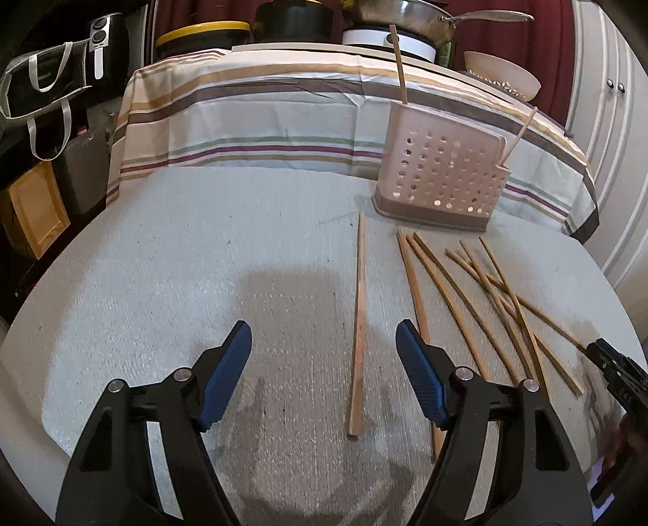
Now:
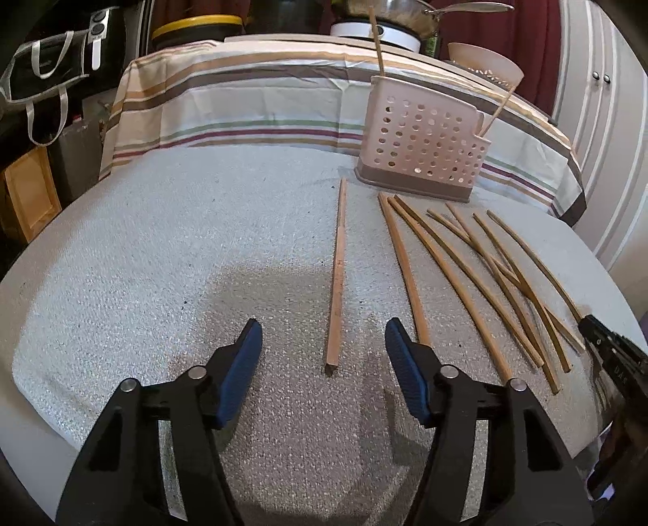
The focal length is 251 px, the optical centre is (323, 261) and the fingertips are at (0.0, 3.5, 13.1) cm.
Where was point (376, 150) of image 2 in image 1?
[396, 183]
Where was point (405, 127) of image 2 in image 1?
[426, 159]
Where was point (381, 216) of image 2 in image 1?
[400, 259]
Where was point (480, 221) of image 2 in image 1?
[496, 260]
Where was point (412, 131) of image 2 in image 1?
[433, 163]
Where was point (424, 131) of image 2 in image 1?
[446, 164]
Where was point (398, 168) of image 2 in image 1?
[418, 201]
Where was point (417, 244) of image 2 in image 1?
[435, 294]
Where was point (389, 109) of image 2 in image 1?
[410, 140]
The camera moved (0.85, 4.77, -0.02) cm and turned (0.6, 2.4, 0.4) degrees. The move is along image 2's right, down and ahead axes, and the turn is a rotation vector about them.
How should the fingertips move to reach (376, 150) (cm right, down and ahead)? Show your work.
Match in image 1: (396, 183)
Lens distortion: too large to triangulate
Estimated depth ≈ 28.9 cm
Right of the camera ≈ 6.6 cm
Down from the camera ≈ -14.0 cm
Offset = (right, down, depth) - fingertips = (6.6, -14.0, 28.9) - (0.0, 3.5, 13.1) = (6.6, -17.5, 15.8) cm
Is that point where the fingertips would close? no
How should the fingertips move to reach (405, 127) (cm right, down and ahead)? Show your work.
Match in image 1: (426, 159)
Lens distortion: too large to triangulate
Estimated depth ≈ 26.3 cm
Right of the camera ≈ 10.0 cm
Down from the camera ≈ -16.4 cm
Offset = (right, down, depth) - fingertips = (10.0, -16.4, 26.3) - (0.0, 3.5, 13.1) = (10.0, -19.9, 13.2) cm
Is that point where the fingertips would close? no
